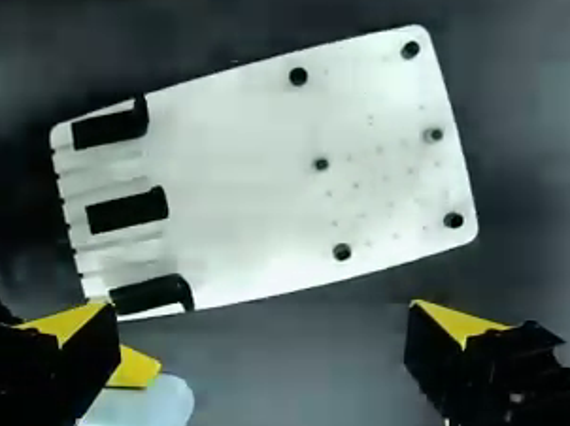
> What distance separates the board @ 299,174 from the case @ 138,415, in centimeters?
18.0 cm
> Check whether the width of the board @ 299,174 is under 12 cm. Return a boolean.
false
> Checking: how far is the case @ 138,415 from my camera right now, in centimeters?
13.3 cm
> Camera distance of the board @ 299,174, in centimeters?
26.7 cm
